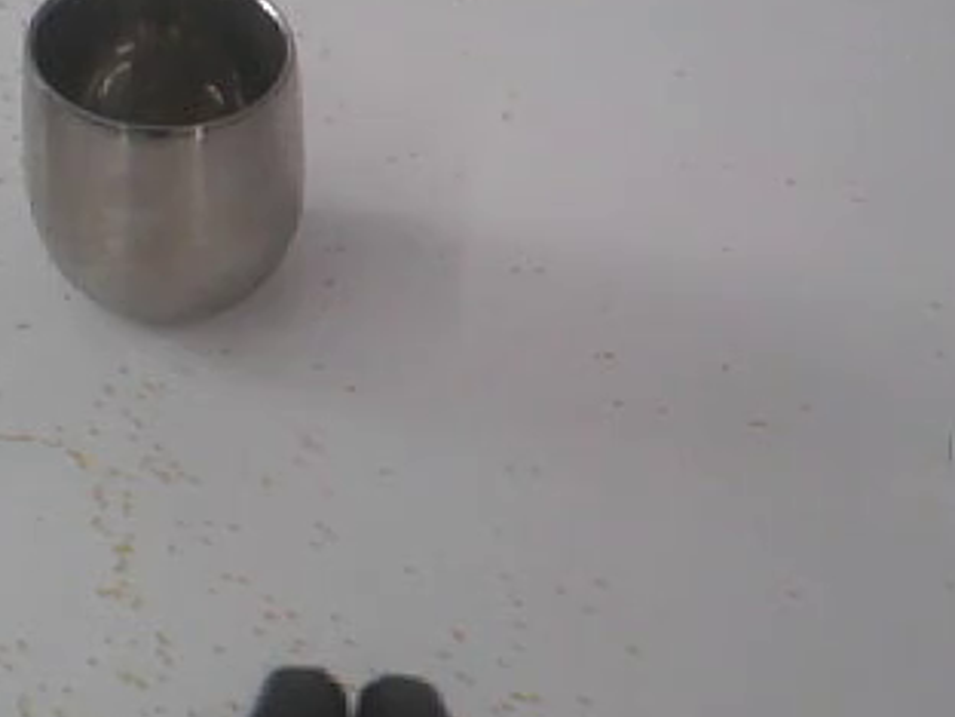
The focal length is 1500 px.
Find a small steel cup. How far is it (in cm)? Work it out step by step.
Location: (160, 81)
Endpoints: (26, 144), (301, 144)
Size in pixels = 301 - 26 = 275 px
Actual size: about 7.0 cm
Distance = focal length * actual size / size in pixels = 1500 * 7.0 / 275 = 38.2 cm
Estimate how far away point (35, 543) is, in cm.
37.3
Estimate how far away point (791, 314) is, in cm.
43.8
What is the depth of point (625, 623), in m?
0.368
